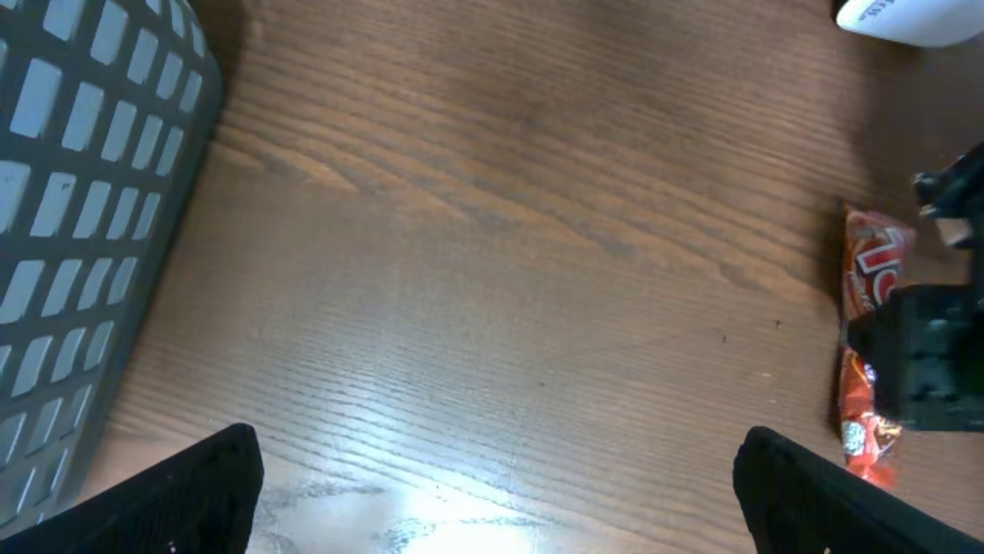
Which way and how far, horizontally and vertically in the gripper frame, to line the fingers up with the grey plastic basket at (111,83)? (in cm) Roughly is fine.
16 cm to the left; 5 cm up

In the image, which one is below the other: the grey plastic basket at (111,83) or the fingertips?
the fingertips

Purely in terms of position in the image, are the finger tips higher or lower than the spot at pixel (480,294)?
lower

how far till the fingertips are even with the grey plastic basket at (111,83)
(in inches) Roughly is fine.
6 in

